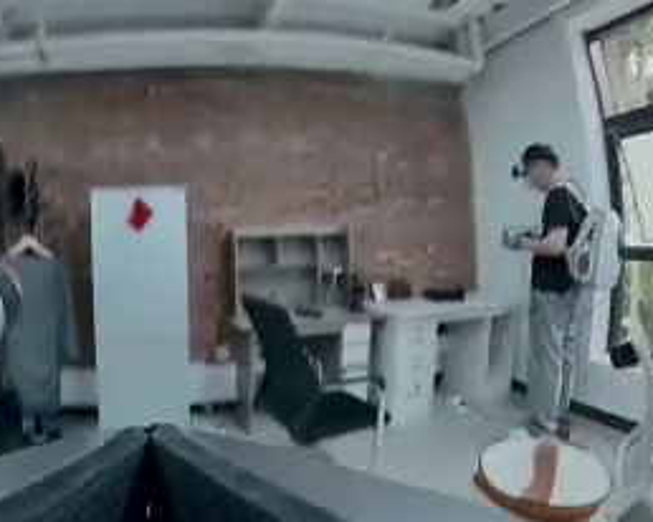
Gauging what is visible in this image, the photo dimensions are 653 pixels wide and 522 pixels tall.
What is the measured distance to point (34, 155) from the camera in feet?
6.777

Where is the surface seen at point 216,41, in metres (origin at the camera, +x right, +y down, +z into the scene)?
(-0.613, -1.441, 2.254)

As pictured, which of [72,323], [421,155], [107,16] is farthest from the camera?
[421,155]

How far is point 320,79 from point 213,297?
189.3 centimetres

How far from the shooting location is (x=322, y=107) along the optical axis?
3010 millimetres

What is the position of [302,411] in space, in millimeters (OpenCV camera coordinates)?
(-73, 632, 1628)

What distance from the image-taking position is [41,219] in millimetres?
2113

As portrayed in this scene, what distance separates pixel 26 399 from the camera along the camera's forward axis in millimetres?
1682

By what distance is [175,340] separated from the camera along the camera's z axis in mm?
2012

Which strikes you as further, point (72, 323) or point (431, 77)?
point (431, 77)

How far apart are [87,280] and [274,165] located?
1618 millimetres

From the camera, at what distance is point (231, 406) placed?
9.056ft

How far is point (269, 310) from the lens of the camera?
163.4cm

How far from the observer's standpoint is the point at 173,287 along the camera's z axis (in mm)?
1989

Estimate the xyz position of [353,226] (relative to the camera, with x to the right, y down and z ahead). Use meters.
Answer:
(0.209, -0.263, 3.151)

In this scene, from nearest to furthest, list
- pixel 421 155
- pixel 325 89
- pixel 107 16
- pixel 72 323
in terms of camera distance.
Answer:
pixel 72 323 → pixel 107 16 → pixel 325 89 → pixel 421 155

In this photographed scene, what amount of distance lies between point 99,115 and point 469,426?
333.9cm

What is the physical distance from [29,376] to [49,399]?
200mm

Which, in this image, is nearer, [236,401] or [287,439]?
[287,439]

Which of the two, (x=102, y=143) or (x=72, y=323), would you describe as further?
(x=102, y=143)

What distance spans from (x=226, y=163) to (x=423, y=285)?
1.912 meters

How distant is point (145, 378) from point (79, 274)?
0.954 m

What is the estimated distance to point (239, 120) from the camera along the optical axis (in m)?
2.724
